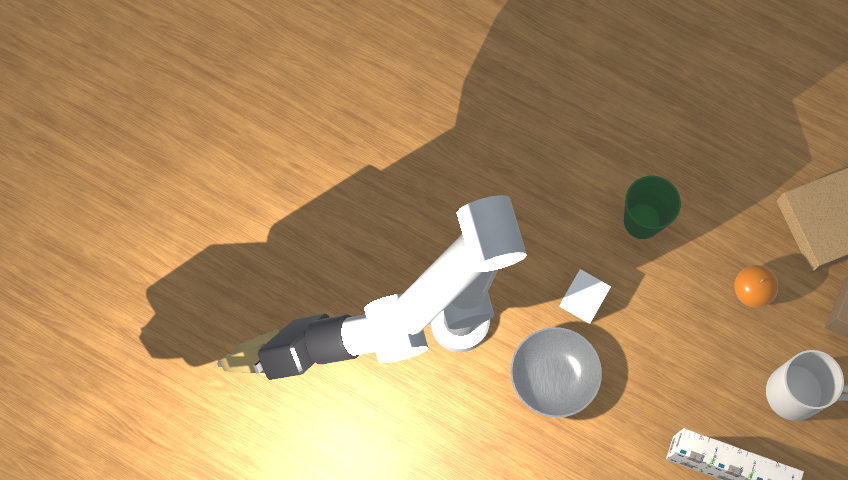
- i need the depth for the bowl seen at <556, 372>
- 7.4 feet.
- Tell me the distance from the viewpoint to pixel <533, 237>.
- 7.6 feet.
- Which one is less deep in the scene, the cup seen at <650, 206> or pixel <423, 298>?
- Pixel <423, 298>.
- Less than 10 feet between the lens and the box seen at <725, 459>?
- Yes.
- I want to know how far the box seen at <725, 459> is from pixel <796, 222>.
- 1.3 feet.
